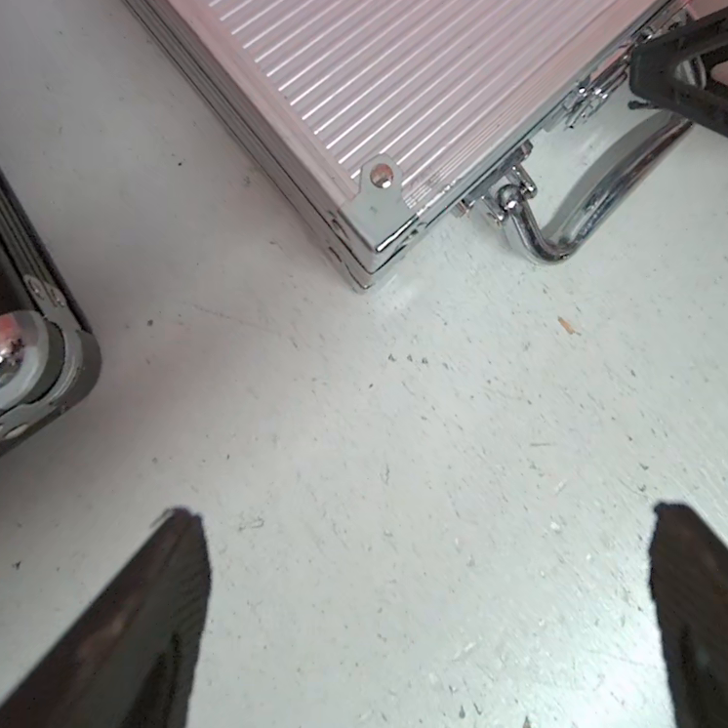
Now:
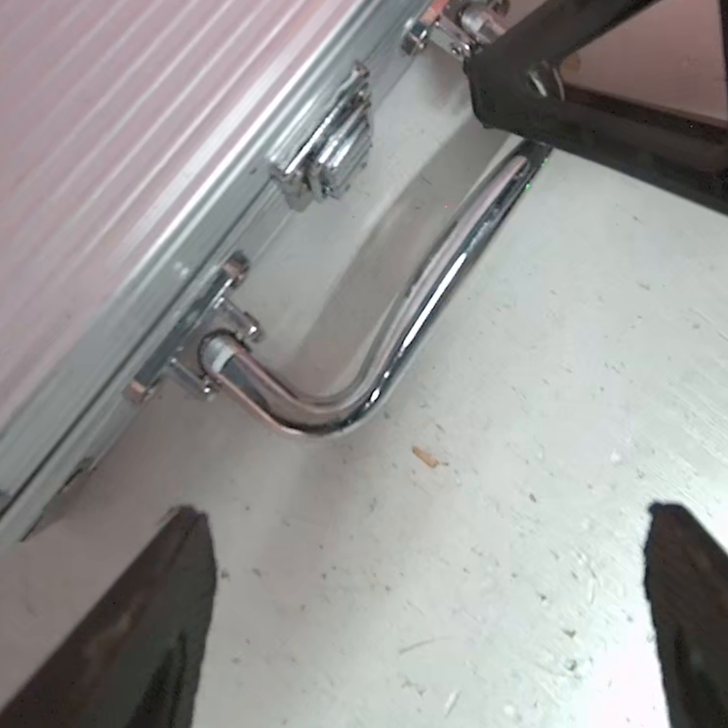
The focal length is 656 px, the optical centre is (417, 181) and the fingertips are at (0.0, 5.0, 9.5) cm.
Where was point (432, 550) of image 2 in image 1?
[562, 387]
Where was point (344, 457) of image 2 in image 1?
[512, 309]
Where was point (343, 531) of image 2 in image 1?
[505, 356]
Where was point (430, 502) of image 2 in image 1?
[565, 355]
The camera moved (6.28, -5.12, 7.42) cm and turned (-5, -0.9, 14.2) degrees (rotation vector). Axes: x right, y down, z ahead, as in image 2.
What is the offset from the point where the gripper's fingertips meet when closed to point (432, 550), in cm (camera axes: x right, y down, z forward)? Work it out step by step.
Match in image 1: (562, 387)
Lens distortion: small
With the camera's turn undone = (562, 387) rotated by (5, 0.9, -14.2) degrees = (608, 285)
Disparity in y = 285 - 550 = -265 px
Pixels from centre = 285 - 181 = 104 px
Depth = (focal length * move down - pixels from centre * move ahead) / disparity = (656 * (-5.12) - 104 * 7.42) / (-265) = (-3358.72 - 771.68) / (-265) = -4130.4 / (-265) = 15.6 cm
Right of the camera: about 0.4 cm
Down from the camera: about 8.2 cm
Offset = (right, down, depth) - fingertips = (0.4, 8.2, 15.6) - (0.0, 5.0, 9.5) = (0.4, 3.2, 6.1) cm
Between the fingers? no
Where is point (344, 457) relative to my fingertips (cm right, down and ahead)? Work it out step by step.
Match in image 1: (512, 309)
Lens distortion: small
With the camera's turn undone = (512, 309) rotated by (5, 0.9, -14.2) degrees = (543, 223)
Disparity in y = 223 - 457 = -234 px
Pixels from centre = 223 - 181 = 42 px
Depth = (focal length * move down - pixels from centre * move ahead) / disparity = (656 * (-5.12) - 42 * 7.42) / (-234) = (-3358.72 - 311.64) / (-234) = -3670.36 / (-234) = 15.7 cm
Right of the camera: about -1.7 cm
Down from the camera: about 6.2 cm
Offset = (right, down, depth) - fingertips = (-1.7, 6.2, 15.7) - (0.0, 5.0, 9.5) = (-1.7, 1.2, 6.2) cm
Between the fingers? no
